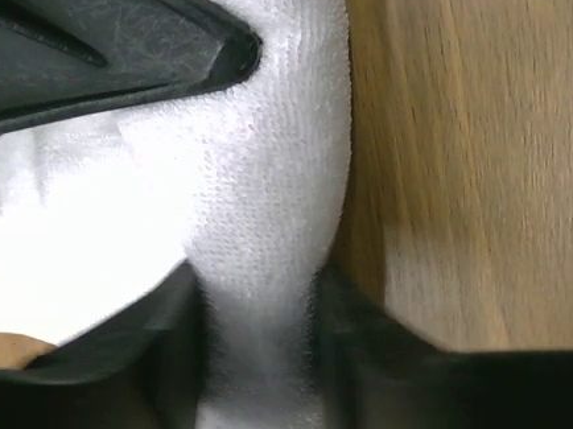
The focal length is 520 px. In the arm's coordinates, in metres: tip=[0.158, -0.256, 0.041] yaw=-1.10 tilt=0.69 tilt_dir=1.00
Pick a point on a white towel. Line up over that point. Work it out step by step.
White towel: pixel (292, 11)
Going straight down, the gripper lands at: (263, 260)
Error right in the picture ≈ 0.011 m
Error up in the picture ≈ 0.067 m
Picture right, in the arm's axes = (cos(yaw), sin(yaw)) = (cos(-1.10), sin(-1.10)) = (0.454, -0.891)
Picture up, in the arm's axes = (-sin(yaw), cos(yaw)) = (0.891, 0.454)
Move = error right × picture right + error up × picture up = 0.011 × (0.454, -0.891) + 0.067 × (0.891, 0.454) = (0.065, 0.021) m
New position = tip + move = (0.158, -0.256) + (0.065, 0.021) = (0.223, -0.235) m
Length of the move = √(0.065² + 0.021²) = 0.068 m
Lined up before moving (within 0.02 m)? 0.068 ≥ 0.02, so no
